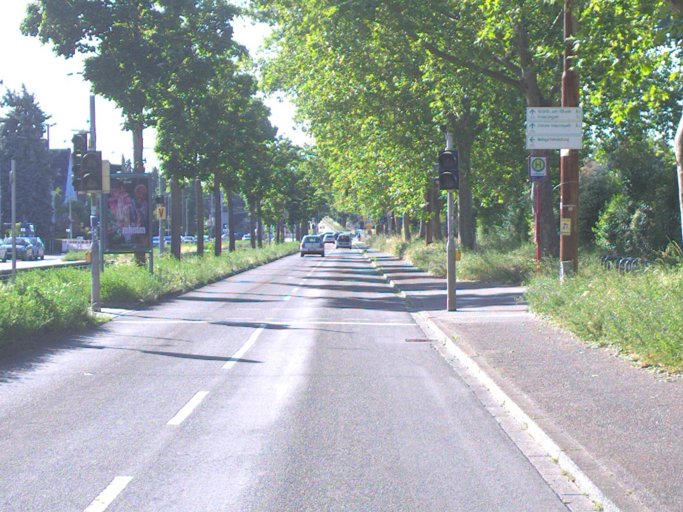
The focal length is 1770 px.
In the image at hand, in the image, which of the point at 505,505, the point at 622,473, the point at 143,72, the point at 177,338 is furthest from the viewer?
the point at 143,72

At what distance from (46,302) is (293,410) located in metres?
9.89

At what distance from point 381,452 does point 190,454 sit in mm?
1318

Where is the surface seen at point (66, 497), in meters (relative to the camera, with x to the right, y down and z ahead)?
(-1.58, 1.37, 10.17)

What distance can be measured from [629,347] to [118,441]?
899 cm

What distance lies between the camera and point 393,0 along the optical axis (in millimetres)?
41519

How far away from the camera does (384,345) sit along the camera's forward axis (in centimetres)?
2343

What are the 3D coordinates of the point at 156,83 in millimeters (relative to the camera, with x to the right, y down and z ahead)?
(-4882, -4529, 46913)

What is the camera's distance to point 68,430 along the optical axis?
13391 millimetres

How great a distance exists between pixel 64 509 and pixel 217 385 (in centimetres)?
746

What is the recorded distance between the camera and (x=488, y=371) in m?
19.2

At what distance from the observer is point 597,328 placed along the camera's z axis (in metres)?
22.7

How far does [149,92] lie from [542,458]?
35.6 m

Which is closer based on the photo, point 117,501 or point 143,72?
point 117,501

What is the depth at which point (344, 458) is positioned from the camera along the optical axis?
1191cm

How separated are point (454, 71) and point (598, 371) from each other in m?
35.6

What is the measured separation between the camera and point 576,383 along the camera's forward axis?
16.4m

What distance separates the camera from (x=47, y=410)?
14.8 meters

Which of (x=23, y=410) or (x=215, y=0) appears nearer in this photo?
(x=23, y=410)

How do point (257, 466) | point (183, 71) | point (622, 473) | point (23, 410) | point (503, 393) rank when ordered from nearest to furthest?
point (622, 473) < point (257, 466) < point (23, 410) < point (503, 393) < point (183, 71)

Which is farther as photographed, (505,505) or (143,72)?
(143,72)

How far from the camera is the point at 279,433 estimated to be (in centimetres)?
1327

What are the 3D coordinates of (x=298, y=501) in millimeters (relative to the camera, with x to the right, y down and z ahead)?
(-247, 1384, 10047)
